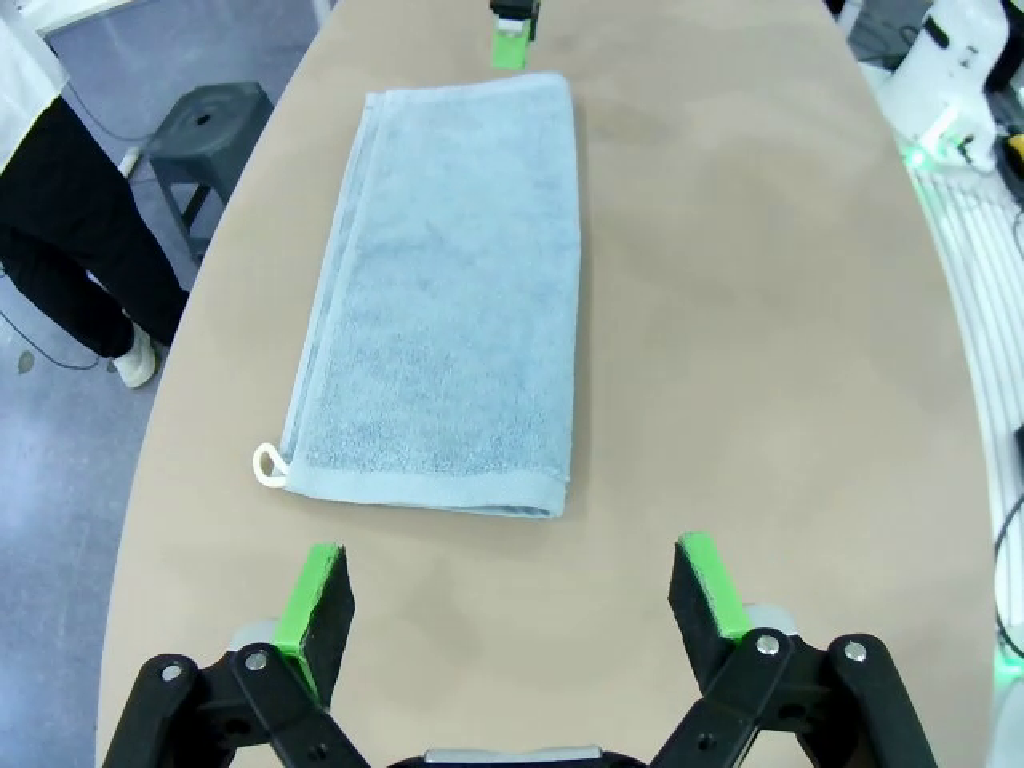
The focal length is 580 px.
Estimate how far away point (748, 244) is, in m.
0.39
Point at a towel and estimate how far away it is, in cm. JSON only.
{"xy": [442, 319], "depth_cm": 36.5}
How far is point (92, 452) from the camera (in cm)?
125.1
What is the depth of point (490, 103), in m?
0.45
